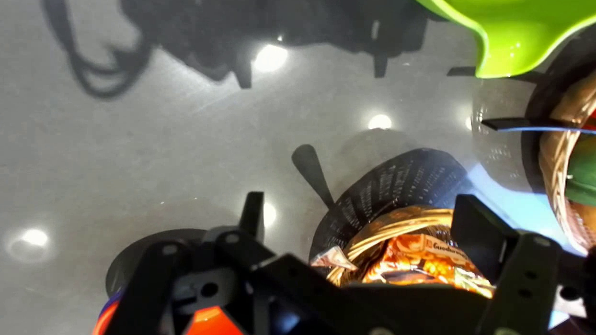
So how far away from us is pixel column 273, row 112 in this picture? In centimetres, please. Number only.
27.2
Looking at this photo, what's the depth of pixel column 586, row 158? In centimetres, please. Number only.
27.3
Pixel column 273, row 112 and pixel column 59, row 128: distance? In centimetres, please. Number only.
15.2
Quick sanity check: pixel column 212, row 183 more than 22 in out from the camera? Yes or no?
no
